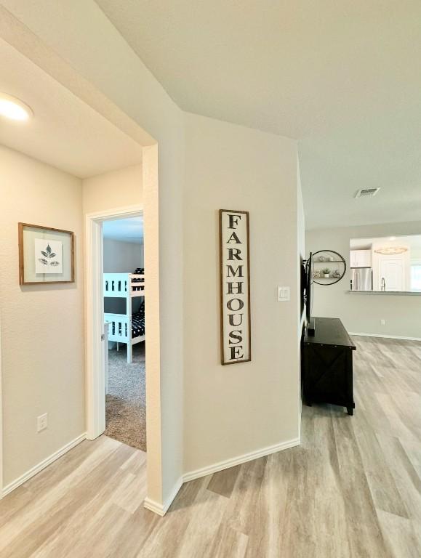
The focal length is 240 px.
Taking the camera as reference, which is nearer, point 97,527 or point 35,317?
point 97,527

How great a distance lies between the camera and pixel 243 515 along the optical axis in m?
1.37

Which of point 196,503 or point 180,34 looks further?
point 196,503

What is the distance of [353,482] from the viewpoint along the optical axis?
1.59 metres

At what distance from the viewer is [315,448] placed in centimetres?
192

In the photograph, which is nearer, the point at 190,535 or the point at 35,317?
the point at 190,535

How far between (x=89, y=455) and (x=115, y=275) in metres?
3.05

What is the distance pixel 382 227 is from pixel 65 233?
5927 millimetres

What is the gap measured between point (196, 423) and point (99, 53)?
6.65ft

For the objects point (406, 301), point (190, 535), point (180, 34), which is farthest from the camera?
point (406, 301)

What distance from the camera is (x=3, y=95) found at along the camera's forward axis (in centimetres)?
115

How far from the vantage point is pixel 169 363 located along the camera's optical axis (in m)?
1.44

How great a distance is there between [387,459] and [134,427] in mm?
2130

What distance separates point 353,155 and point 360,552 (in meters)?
2.75

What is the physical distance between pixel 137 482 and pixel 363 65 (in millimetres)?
2846

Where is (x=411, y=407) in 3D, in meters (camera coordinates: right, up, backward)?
(2.14, -1.37, -2.51)

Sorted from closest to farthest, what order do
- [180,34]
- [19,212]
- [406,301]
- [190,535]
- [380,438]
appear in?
1. [180,34]
2. [190,535]
3. [19,212]
4. [380,438]
5. [406,301]

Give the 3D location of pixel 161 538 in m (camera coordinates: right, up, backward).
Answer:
(-0.26, -1.37, -1.25)

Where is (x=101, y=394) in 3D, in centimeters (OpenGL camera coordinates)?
(-100, -106, -217)

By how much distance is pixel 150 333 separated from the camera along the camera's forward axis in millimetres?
1360

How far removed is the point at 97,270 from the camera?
2109 millimetres

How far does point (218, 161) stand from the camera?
1.65 metres

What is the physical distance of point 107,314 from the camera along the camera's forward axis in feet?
14.1
